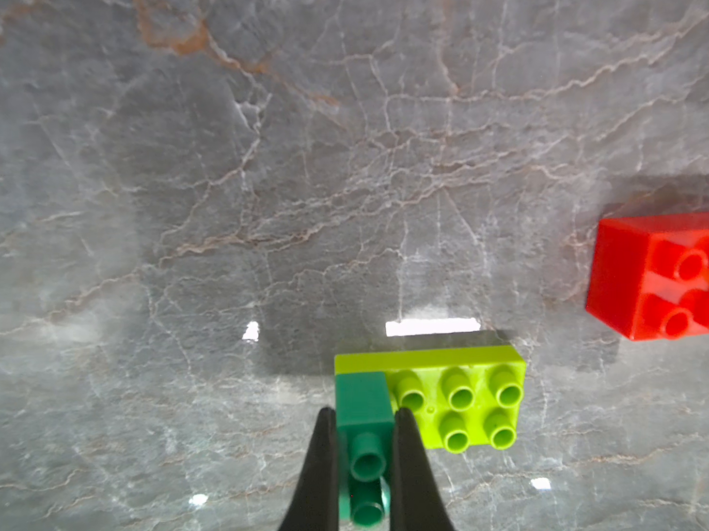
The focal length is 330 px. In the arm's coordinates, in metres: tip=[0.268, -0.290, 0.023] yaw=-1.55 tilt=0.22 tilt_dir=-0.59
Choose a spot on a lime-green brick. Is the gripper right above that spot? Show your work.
Lime-green brick: at (460, 388)
Spot straight below the gripper: (360, 429)
Offset right in the image ~ 0.028 m
Offset up in the image ~ 0.012 m
Image right, in the arm's axes = (cos(yaw), sin(yaw)) = (cos(-1.55), sin(-1.55)) = (0.021, -1.000)
Image up, in the arm's axes = (-sin(yaw), cos(yaw)) = (1.000, 0.021)
Move = offset right * image right + offset up * image up = 0.028 * (0.021, -1.000) + 0.012 * (1.000, 0.021) = (0.013, -0.028) m
New position = tip + move = (0.268, -0.290) + (0.013, -0.028) = (0.281, -0.318) m
Distance to move = sqrt(0.013**2 + (-0.028)**2) = 0.031 m
Lined up (within 0.02 m)? 0.031 >= 0.02, so no
